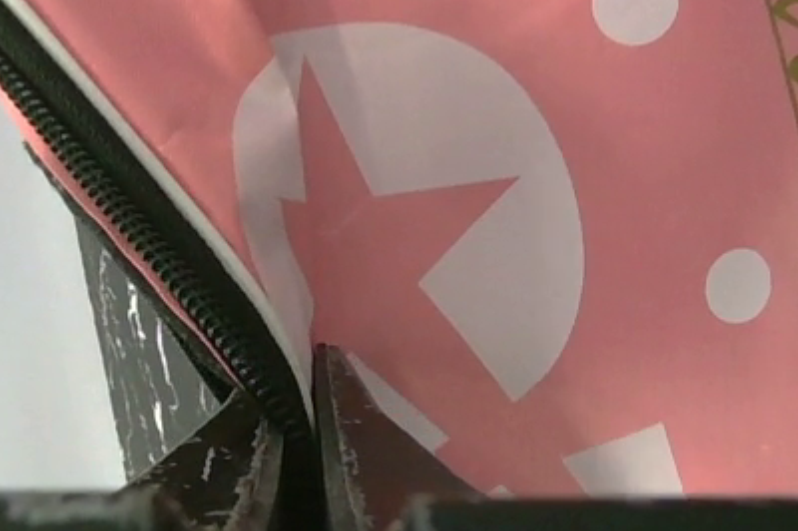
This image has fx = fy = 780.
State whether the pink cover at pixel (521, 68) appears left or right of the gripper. Right
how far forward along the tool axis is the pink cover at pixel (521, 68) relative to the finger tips 8 centimetres
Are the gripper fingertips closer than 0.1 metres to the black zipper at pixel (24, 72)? Yes
